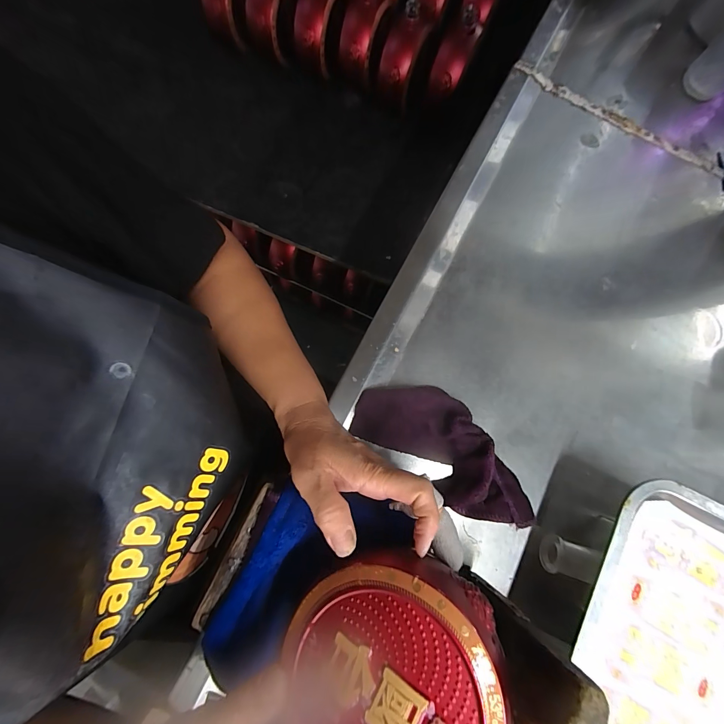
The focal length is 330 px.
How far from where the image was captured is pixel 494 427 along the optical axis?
0.34 meters

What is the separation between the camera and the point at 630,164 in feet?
1.49

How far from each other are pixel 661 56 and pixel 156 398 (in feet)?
2.34

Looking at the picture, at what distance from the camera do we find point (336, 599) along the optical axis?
0.686 ft

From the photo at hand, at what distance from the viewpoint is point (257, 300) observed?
317mm

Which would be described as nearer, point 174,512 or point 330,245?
point 174,512

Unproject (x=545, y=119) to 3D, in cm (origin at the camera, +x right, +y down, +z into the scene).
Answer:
(23.7, -31.3, 43.1)

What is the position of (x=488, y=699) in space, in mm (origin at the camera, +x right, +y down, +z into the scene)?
(66, 178, 176)

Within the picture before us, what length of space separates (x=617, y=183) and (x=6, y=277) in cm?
65.3

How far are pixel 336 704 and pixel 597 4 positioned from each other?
0.80 meters

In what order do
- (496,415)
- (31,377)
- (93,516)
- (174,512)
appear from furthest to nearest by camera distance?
(496,415) → (174,512) → (93,516) → (31,377)

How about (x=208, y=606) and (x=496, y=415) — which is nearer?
(x=208, y=606)

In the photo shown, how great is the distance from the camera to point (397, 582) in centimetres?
20.3

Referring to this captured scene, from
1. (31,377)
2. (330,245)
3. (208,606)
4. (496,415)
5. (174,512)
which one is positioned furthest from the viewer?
(330,245)

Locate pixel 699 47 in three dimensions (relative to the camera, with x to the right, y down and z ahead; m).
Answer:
(0.442, -0.412, 0.439)

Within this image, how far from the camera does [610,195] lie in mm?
492

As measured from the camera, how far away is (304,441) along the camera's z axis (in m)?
0.25

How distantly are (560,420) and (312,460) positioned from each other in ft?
0.86

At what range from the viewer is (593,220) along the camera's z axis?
52.6 centimetres

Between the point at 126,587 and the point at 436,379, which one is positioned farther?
the point at 436,379

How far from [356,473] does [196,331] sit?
0.486 ft

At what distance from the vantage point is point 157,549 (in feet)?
0.72
